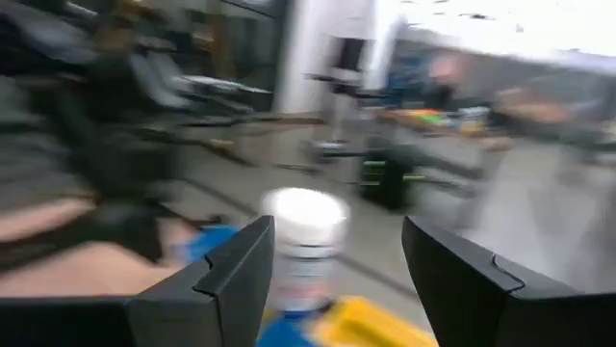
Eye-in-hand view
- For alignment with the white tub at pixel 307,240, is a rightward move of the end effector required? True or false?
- false
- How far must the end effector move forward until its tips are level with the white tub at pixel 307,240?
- about 244 millimeters
